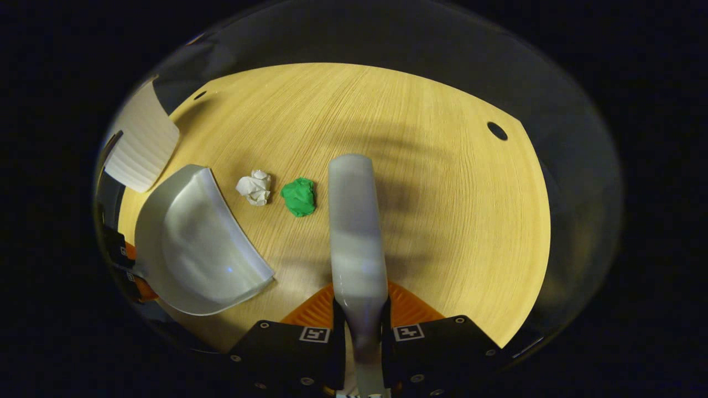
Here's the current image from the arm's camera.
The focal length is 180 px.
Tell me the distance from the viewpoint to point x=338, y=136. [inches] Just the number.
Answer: 8.6
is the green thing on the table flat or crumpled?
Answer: crumpled
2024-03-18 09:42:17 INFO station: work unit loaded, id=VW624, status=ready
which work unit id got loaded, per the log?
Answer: VW624
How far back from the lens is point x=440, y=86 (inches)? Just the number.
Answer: 11.4
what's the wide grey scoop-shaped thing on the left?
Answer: a dustpan
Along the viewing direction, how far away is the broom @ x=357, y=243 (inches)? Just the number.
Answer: 4.6
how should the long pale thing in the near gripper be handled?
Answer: Keep a firm grip on it and move it slowly so it doesn't twist in the jaws.
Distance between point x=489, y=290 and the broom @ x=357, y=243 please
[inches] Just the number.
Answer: 8.1
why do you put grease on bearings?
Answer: Grease cuts friction and wear and helps keep dirt and moisture out.
